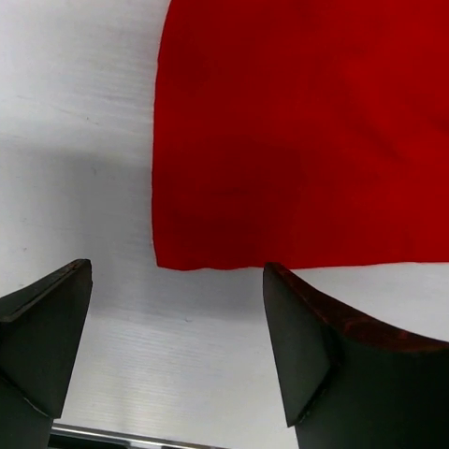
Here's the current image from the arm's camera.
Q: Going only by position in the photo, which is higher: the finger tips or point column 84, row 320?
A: the finger tips
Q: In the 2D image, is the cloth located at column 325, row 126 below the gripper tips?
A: no
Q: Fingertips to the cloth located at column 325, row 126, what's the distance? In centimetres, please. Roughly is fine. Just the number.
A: 8
